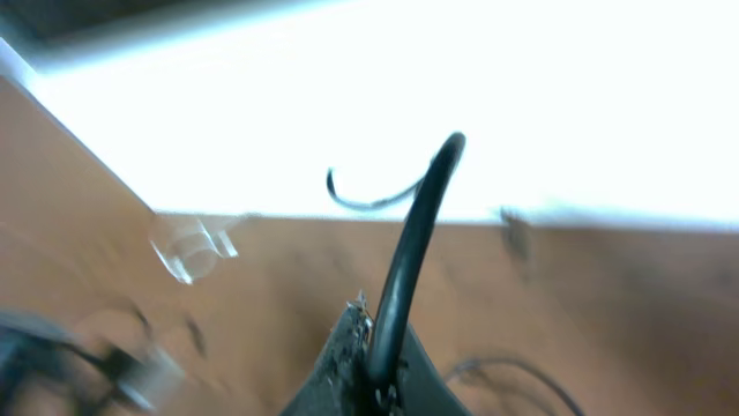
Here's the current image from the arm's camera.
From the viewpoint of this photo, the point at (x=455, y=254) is 61.9 cm away.
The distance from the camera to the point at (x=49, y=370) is 24.5 cm.
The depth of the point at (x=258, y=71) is 53.3 cm.
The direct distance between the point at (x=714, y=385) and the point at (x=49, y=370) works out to 61.0 cm.
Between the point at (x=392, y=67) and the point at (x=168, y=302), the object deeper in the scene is the point at (x=168, y=302).
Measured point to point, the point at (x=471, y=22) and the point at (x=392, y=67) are 10.7 cm apart.
